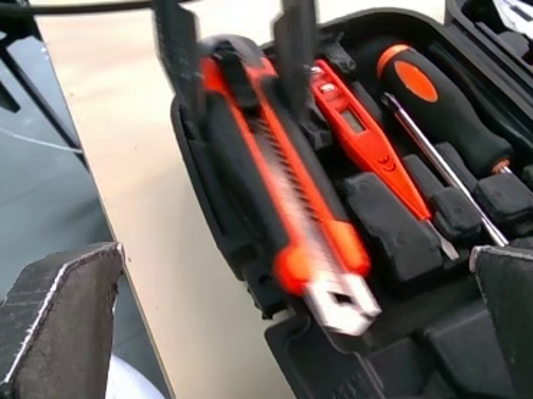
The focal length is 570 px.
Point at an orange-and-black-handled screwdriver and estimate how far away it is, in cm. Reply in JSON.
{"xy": [359, 133], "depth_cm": 24.8}
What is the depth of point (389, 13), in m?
0.285
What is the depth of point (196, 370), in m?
0.217
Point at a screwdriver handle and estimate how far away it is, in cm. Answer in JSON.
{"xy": [427, 92], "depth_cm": 25.4}
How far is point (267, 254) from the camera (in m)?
0.196
